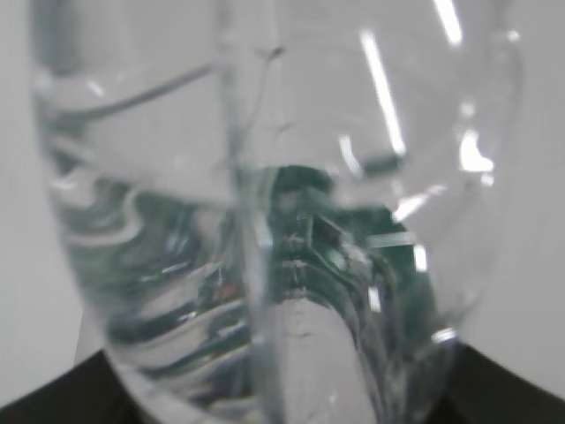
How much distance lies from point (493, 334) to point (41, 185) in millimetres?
419

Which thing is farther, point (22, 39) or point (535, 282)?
point (22, 39)

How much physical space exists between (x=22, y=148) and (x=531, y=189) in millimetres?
431

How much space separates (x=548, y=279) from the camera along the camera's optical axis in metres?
0.312

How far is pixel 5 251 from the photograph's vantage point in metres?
0.370

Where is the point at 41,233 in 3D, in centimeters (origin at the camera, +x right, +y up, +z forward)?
(-23.5, -3.6, 42.2)

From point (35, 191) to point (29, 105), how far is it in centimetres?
8.2

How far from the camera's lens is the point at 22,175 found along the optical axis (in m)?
0.398

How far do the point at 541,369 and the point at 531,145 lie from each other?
6.36 inches

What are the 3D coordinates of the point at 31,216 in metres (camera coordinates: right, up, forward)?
(-0.236, -0.019, 0.408)

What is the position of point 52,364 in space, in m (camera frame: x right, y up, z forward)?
(-0.227, -0.165, 0.427)

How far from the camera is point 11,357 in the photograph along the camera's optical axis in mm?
368

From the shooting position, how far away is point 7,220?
0.373 m

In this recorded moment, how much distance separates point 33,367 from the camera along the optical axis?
0.396m

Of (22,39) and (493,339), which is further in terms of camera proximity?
(22,39)

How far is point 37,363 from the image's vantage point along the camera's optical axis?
40.3 cm

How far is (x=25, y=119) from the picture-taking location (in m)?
0.408

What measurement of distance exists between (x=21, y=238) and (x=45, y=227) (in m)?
0.039

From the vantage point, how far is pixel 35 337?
40.3cm

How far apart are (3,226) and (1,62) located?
0.143m
